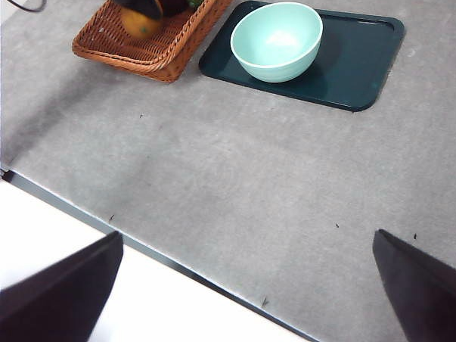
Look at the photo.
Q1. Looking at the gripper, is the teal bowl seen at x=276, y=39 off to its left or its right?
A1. right

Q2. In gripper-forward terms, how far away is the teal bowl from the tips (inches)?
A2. 16.5 inches

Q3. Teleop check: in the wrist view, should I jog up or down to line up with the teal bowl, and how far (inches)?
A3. up 2.2 inches

